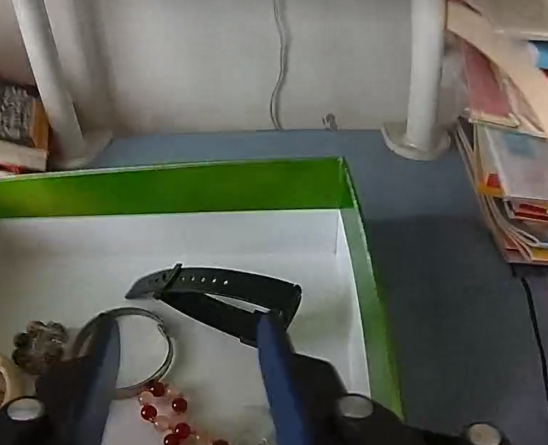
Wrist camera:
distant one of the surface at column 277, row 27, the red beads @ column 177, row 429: surface at column 277, row 27
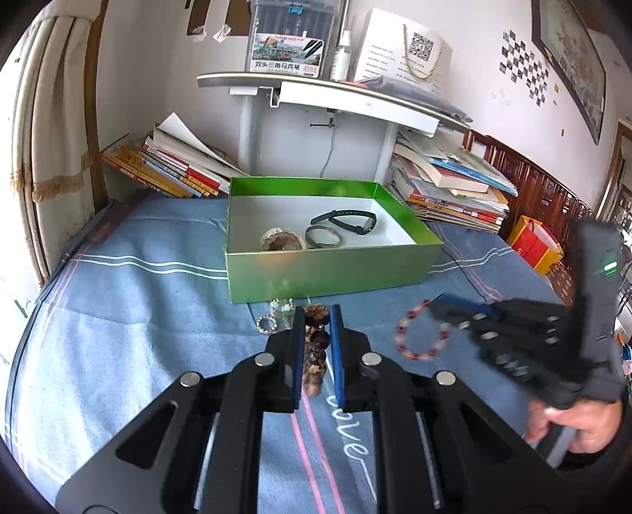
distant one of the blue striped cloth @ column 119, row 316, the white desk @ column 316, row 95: white desk
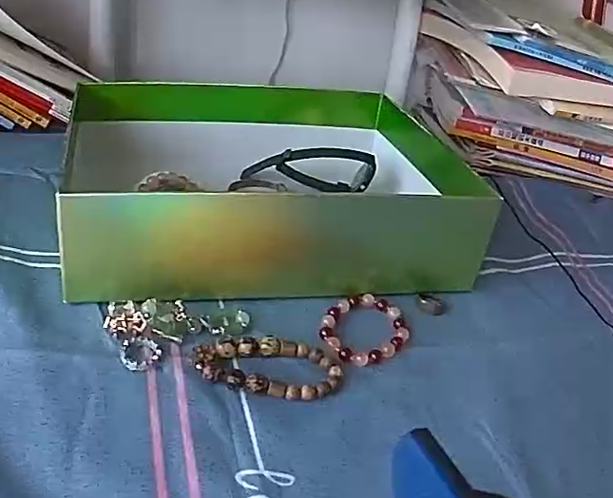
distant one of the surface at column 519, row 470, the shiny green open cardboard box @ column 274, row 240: shiny green open cardboard box @ column 274, row 240
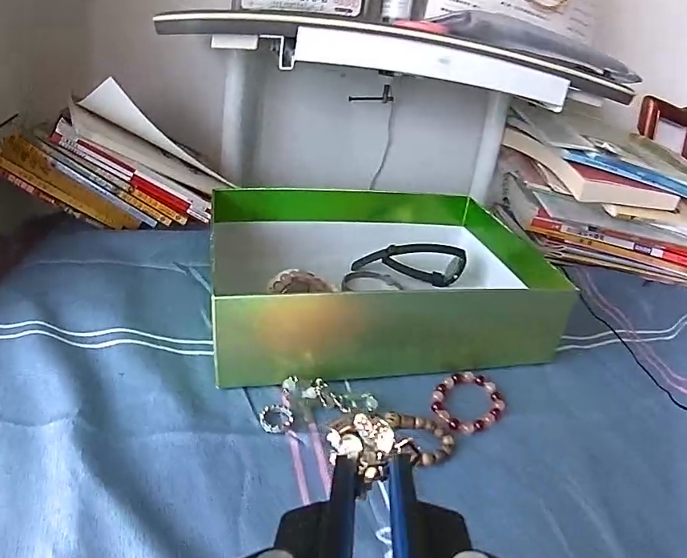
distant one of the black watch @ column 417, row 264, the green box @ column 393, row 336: black watch
